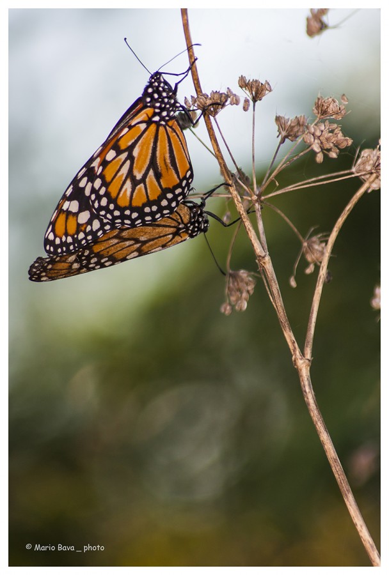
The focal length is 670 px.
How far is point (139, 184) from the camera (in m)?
0.202
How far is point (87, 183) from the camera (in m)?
0.205
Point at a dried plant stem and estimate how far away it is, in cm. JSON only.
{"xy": [281, 311], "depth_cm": 16.1}
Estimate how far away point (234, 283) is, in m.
0.192
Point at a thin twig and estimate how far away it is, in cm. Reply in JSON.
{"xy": [325, 264], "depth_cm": 16.6}
